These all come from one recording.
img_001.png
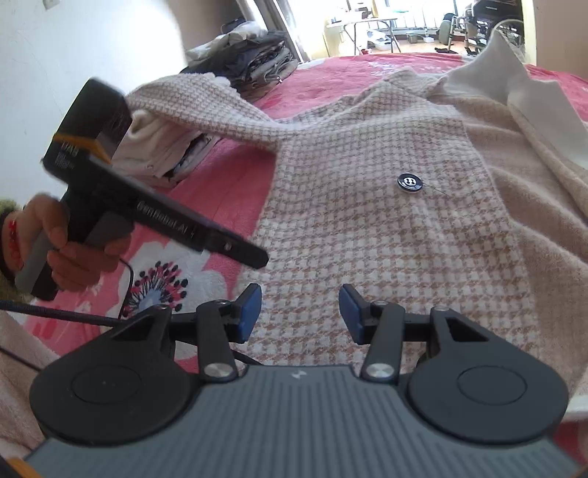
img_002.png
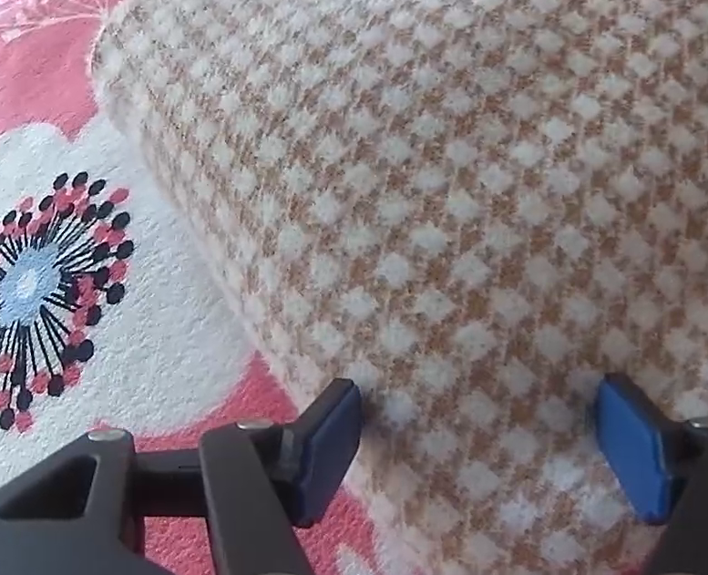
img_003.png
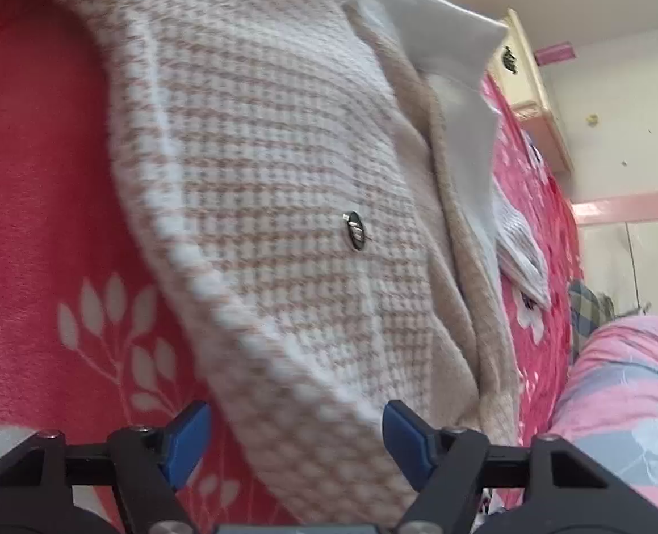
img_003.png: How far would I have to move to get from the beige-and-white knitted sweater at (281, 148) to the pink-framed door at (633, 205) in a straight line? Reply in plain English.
The actual distance between the beige-and-white knitted sweater at (281, 148) and the pink-framed door at (633, 205) is close to 147.3 cm.
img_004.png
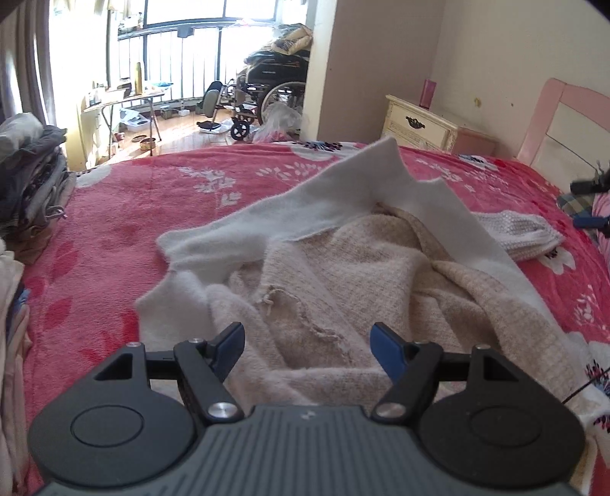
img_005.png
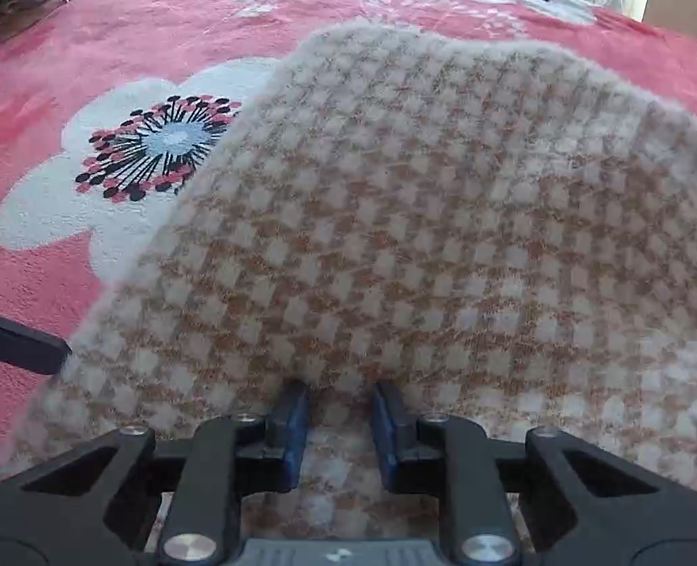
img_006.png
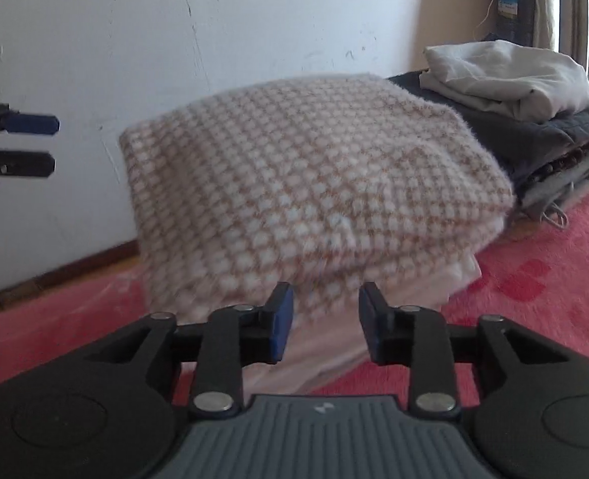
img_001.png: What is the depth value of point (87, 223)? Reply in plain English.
Point (87, 223) has a depth from the camera of 13.5 cm.
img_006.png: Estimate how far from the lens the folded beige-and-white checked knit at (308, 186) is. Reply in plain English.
The distance from the camera to the folded beige-and-white checked knit at (308, 186) comes out to 26.4 cm.
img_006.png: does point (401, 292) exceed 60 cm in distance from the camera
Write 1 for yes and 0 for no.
0
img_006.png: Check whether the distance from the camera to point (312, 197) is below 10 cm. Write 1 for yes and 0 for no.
0
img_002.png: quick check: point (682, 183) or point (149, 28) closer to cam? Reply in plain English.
Of point (149, 28) and point (682, 183), the one nearer the lens is point (682, 183).
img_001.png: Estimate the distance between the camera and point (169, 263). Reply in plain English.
The range from the camera to point (169, 263) is 32.1 cm.
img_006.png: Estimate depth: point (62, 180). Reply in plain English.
The camera depth at point (62, 180) is 109.5 cm.
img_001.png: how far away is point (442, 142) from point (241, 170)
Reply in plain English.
The actual distance between point (241, 170) and point (442, 142) is close to 30.1 cm.
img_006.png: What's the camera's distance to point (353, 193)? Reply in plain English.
The depth of point (353, 193) is 26.4 cm.
